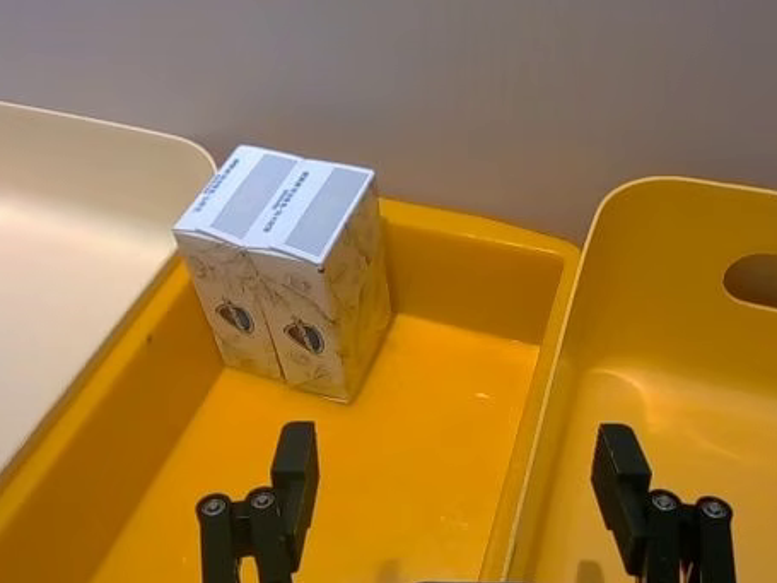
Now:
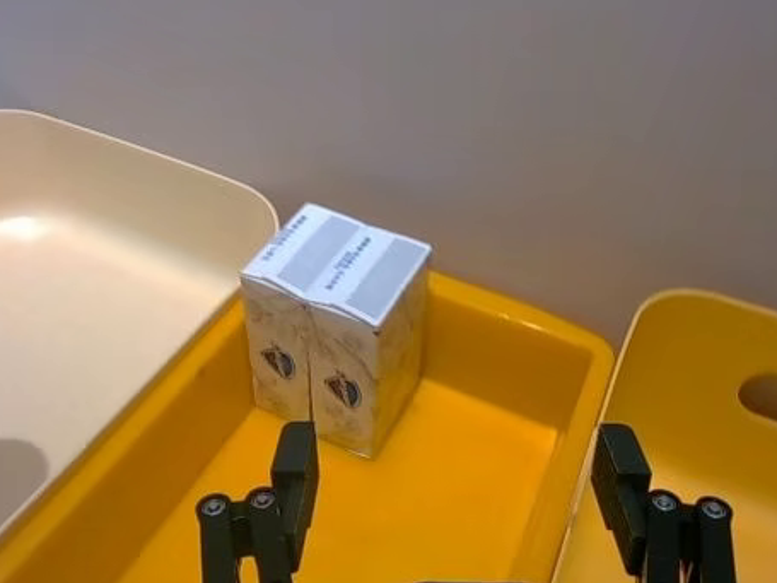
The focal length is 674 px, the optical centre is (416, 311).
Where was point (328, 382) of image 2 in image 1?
[287, 330]
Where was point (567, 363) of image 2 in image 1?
[539, 275]
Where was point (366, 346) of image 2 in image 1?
[314, 286]
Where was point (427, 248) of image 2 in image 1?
[370, 174]
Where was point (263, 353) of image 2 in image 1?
[218, 309]
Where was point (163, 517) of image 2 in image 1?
[137, 497]
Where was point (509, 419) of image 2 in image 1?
[491, 343]
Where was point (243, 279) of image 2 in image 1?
[177, 235]
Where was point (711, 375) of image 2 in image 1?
[691, 266]
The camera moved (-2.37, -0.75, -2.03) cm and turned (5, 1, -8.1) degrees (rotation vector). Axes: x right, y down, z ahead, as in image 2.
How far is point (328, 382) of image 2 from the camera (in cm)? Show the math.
Same point in image 1: (287, 330)
Lens distortion: small
Corrected for the turn = (287, 330) rotated by (-5, -1, 8.1) degrees = (269, 370)
Disparity in x = 269 - 328 = -59 px
Pixels from centre = 269 - 416 = -147 px
Depth = (focal length * move right - pixels from centre * move ahead) / disparity = (674 * (-2.37) - (-147) * (-2.03)) / (-59) = (-1597.38 - 298.41) / (-59) = -1895.79 / (-59) = 32.1 cm
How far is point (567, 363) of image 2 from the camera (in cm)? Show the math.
Same point in image 1: (539, 275)
Lens distortion: small
Corrected for the turn = (539, 275) rotated by (-5, -1, 8.1) degrees = (527, 351)
Disparity in x = 527 - 567 = -40 px
Pixels from centre = 527 - 416 = 111 px
Depth = (focal length * move right - pixels from centre * move ahead) / disparity = (674 * (-2.37) - 111 * (-2.03)) / (-40) = (-1597.38 - (-225.33)) / (-40) = -1372.05 / (-40) = 34.3 cm
